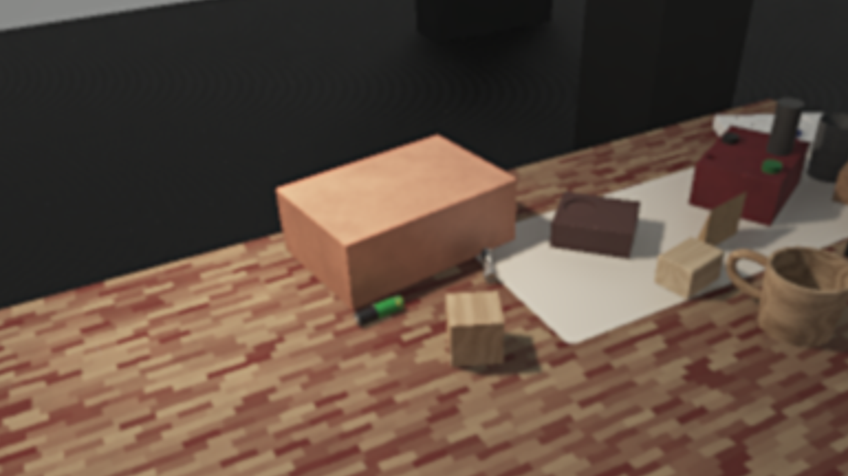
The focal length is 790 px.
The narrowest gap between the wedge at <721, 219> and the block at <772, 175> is 1.2 inches.
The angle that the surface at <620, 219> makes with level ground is 1 degree.
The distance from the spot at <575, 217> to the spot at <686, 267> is 5.5 inches.
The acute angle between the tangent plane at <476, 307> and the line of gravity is 90 degrees.
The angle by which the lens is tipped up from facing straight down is 58 degrees.
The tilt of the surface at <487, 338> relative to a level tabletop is 90 degrees.
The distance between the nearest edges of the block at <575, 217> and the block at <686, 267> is 1.8 inches.
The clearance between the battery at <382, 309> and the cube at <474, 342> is 2.2 inches.
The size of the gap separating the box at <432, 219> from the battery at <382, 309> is 0.7 inches.
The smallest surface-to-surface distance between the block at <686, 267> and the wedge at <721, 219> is 1.1 inches.
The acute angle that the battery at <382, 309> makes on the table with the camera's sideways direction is 32 degrees.
